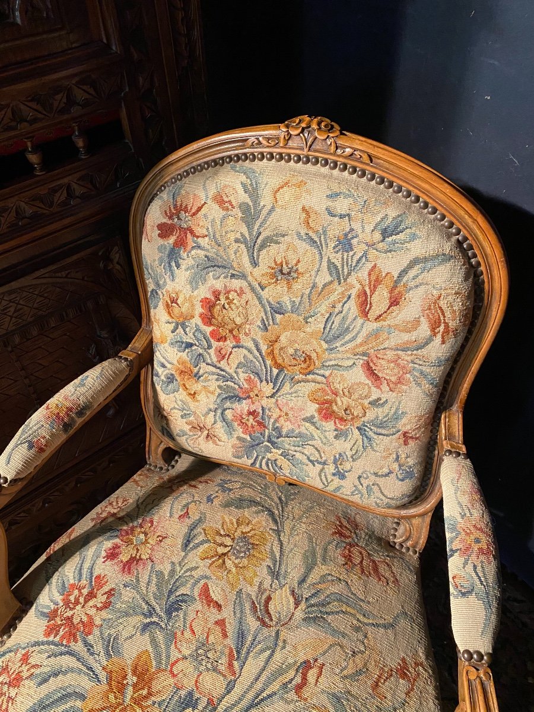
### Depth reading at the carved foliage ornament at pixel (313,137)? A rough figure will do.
0.97 metres

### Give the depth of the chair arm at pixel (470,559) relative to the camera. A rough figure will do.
0.98 metres

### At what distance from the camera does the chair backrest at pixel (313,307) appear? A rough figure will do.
1.06 metres

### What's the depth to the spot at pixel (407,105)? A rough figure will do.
1.19 metres

